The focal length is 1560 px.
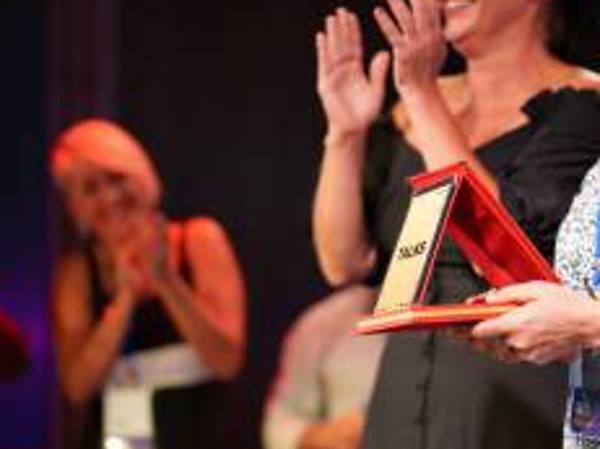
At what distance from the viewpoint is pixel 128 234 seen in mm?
3780

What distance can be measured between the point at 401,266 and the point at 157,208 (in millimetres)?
1888

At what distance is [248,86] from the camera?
4.36 m

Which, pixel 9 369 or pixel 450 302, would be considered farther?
pixel 9 369

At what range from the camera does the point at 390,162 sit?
2719 millimetres

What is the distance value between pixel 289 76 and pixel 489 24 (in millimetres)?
1785

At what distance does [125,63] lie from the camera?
4197mm

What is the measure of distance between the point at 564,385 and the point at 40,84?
228cm

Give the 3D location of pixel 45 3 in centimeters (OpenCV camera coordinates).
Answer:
(-68, -60, 430)

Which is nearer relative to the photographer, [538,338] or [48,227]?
[538,338]

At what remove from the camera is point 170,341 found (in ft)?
12.1

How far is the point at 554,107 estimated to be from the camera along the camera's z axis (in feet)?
8.35

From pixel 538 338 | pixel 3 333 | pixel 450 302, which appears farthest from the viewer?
pixel 3 333

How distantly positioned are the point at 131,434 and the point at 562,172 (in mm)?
1497

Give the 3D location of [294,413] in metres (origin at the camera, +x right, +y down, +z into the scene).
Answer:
(-0.01, 0.46, 3.78)

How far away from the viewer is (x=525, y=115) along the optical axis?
258 cm

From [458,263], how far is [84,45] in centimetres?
202

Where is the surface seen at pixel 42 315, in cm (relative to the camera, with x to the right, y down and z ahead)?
(-69, 25, 427)

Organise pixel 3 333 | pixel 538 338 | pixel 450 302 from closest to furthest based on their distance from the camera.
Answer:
pixel 538 338
pixel 450 302
pixel 3 333

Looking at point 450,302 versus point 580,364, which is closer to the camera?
point 580,364

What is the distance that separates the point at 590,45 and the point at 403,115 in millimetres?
886

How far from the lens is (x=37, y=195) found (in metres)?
4.26

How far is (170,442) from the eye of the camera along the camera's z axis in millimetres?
3594
